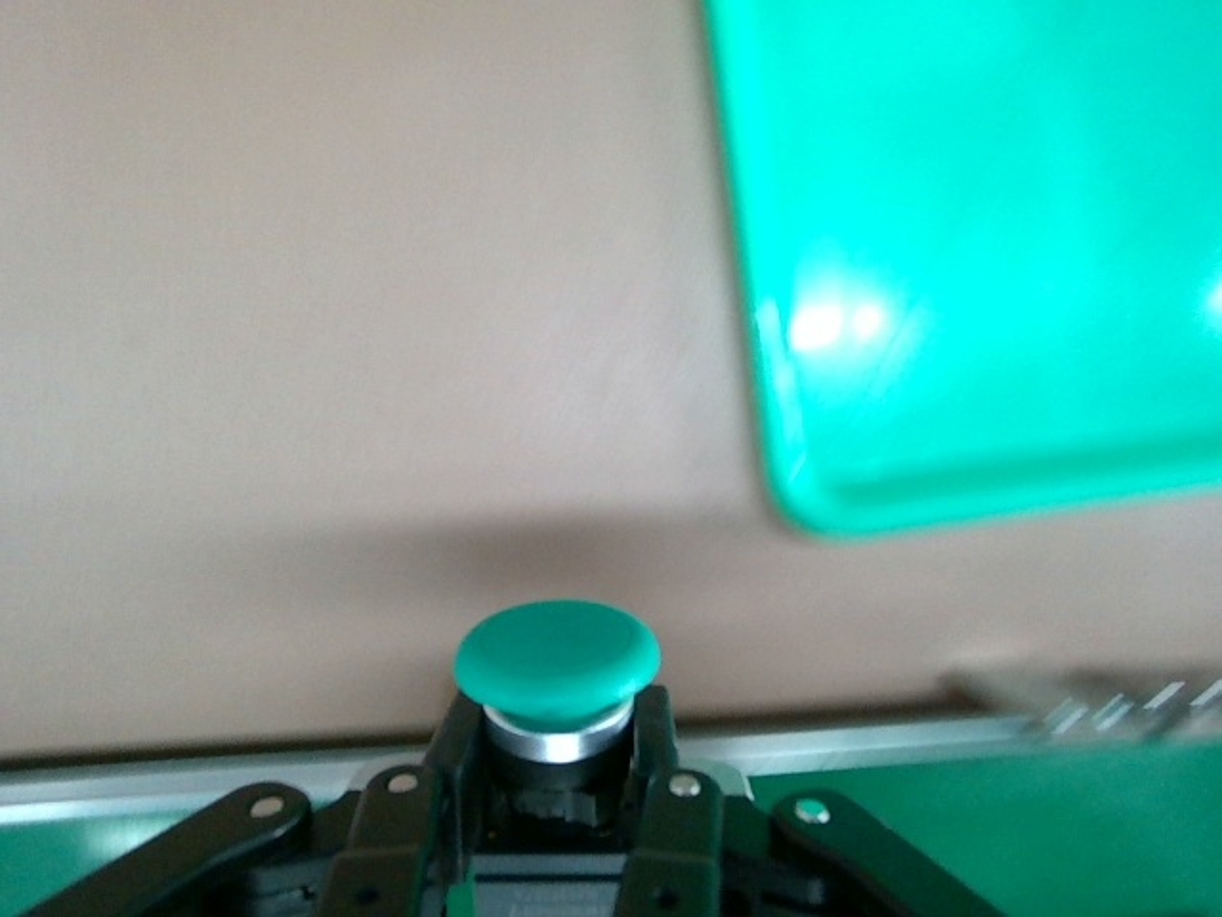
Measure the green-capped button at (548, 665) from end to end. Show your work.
Physical size ~ 4.2 cm
Edge pixels: (455, 665), (659, 665)
Apparent size = 659 - 455 = 204 px
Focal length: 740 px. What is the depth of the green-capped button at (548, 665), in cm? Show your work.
Distance = focal length * physical size / apparent size = 740 * 4.2 / 204 = 15.2 cm
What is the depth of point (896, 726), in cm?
24.9
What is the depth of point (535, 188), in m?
0.289
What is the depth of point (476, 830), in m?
0.134
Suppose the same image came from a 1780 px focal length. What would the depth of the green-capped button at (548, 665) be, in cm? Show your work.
Distance = focal length * physical size / apparent size = 1780 * 4.2 / 204 = 36.6 cm
